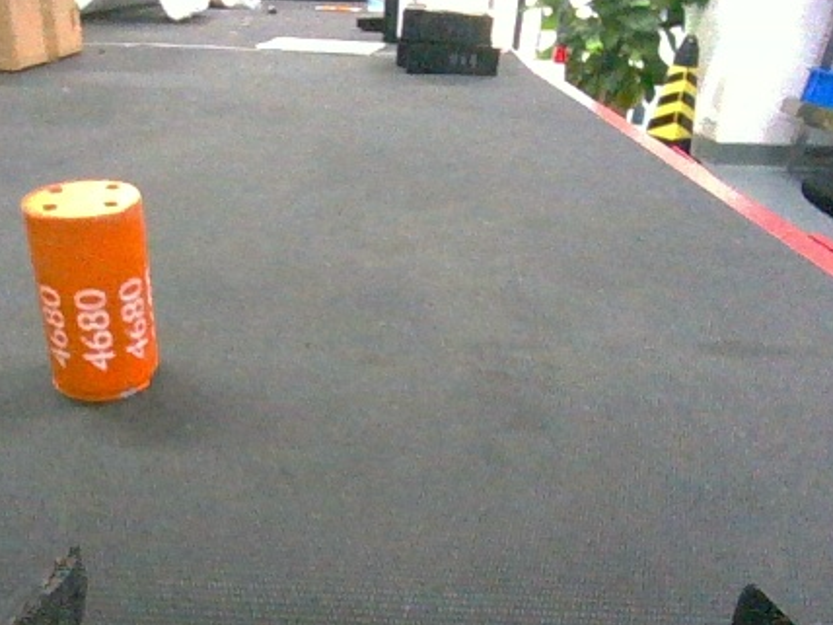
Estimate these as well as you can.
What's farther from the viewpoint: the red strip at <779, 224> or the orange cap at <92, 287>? red strip
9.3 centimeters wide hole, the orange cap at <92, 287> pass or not Yes.
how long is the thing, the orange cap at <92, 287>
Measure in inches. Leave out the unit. 3.5
